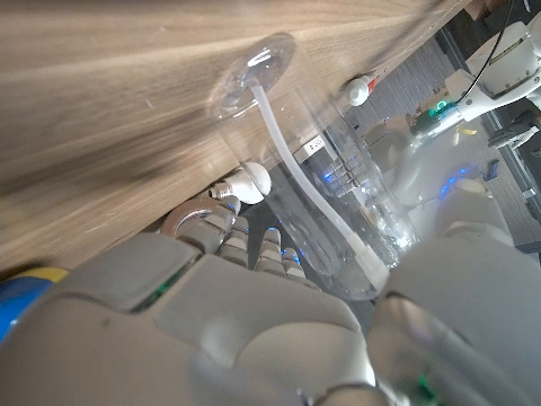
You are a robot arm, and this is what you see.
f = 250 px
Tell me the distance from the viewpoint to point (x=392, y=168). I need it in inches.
21.9 in
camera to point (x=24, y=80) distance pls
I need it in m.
0.073 m
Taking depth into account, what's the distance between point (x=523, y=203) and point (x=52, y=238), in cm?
241.2 cm
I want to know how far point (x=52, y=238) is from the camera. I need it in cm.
16.8 cm
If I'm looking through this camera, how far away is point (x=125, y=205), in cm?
20.5 cm
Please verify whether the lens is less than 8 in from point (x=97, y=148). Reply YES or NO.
YES
